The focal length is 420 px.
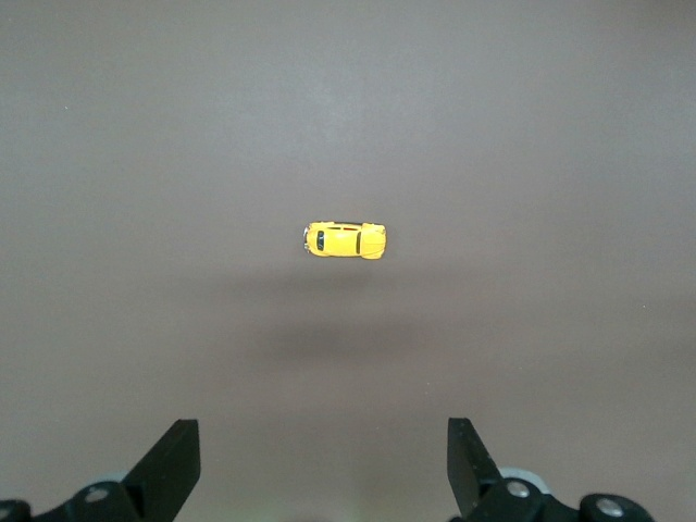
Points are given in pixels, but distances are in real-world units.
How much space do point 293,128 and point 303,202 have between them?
0.318 ft

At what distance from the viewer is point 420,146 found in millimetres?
561

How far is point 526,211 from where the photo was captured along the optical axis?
0.58 meters

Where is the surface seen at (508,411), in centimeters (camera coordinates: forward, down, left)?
(64.5, 22.4, -24.1)

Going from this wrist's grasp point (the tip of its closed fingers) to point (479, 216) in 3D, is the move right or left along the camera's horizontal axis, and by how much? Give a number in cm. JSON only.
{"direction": "right", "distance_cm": 18.7}

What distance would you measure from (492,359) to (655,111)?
0.41 metres

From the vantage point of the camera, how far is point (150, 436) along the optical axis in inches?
24.87

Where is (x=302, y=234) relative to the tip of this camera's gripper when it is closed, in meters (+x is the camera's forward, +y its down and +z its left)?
(0.416, -0.105, 0.056)

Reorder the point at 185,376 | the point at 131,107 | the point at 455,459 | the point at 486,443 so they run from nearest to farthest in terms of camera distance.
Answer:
the point at 455,459
the point at 131,107
the point at 185,376
the point at 486,443

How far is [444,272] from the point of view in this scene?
59.8 centimetres

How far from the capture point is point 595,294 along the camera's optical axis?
612mm

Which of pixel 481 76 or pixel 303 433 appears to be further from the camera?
pixel 303 433

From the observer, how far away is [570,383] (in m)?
0.64

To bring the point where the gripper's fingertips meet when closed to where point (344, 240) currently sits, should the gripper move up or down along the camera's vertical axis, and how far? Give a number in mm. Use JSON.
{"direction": "up", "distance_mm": 95}

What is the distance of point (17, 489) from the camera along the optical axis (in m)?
0.64

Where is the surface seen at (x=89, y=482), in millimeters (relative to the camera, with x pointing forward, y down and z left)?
(643, 333, 403)

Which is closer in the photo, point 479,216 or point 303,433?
point 479,216

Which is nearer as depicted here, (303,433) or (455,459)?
(455,459)

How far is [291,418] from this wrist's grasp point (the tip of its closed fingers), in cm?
50.4

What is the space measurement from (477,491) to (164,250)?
0.55 meters

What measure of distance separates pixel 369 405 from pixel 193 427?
20.38 inches

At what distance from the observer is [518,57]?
0.54m

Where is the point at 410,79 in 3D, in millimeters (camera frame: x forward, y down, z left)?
(544, -241, -77)

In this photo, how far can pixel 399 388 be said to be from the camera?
0.63 meters

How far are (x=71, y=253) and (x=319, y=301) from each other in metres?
0.35

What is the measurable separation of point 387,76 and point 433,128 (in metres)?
0.09

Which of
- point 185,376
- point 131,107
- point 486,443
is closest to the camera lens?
point 131,107
